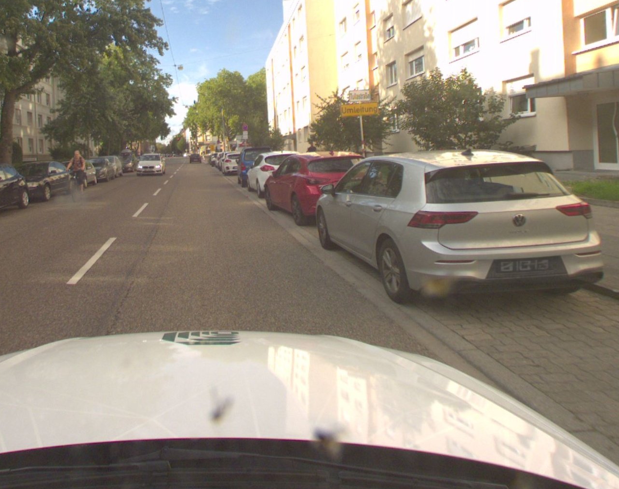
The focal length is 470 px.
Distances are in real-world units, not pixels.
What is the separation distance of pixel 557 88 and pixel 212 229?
10607 millimetres

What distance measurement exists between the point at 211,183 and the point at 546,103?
13.4 metres

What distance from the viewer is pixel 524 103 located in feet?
60.8

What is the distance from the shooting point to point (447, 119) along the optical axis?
17784 mm

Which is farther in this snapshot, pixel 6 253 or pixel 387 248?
pixel 6 253

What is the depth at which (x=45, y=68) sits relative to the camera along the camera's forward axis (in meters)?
23.1

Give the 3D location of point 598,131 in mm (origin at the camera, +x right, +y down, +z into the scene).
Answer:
(8082, -3405, 15746)

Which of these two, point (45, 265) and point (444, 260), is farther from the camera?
point (45, 265)

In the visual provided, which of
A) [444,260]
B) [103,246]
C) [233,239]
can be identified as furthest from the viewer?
[233,239]

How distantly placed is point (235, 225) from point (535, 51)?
12.3 m

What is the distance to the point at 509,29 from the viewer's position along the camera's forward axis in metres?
17.9

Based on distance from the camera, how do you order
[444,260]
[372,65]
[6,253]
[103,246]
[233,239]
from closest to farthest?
[444,260], [6,253], [103,246], [233,239], [372,65]

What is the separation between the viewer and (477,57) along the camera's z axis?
19586 mm

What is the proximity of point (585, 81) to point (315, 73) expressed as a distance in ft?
95.8

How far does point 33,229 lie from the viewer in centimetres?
879

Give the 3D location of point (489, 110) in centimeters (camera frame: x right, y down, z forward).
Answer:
(573, -450, 1701)

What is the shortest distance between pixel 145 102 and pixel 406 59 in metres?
45.3

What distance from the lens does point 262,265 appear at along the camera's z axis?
6.66m

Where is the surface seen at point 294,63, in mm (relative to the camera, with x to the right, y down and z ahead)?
(-1649, -18261, 47021)

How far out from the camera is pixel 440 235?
457 centimetres

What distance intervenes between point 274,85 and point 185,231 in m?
62.4

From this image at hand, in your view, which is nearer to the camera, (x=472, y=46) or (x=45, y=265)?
(x=45, y=265)

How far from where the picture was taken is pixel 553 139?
16453mm
